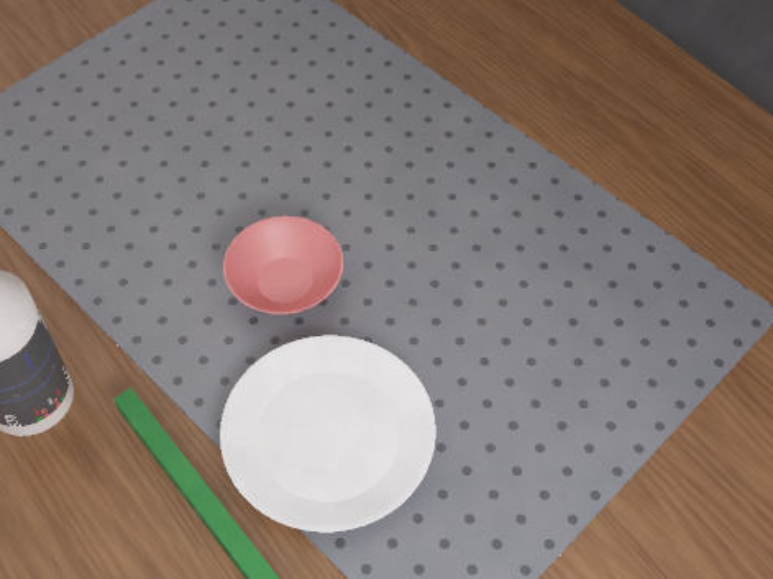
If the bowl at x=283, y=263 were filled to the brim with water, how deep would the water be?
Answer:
Approx. 2 centimeters.
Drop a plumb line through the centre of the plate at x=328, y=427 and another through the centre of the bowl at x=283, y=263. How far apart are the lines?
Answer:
Approx. 14 centimeters.
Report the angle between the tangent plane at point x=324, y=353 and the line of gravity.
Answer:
Approx. 66 degrees.
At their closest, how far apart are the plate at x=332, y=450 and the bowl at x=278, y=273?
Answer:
Approx. 2 centimeters.
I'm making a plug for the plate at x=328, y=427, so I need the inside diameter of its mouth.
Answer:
Approx. 15 centimeters.
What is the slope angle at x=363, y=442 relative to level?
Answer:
Approx. 0 degrees.
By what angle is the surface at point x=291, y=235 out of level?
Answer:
Approx. 44 degrees.
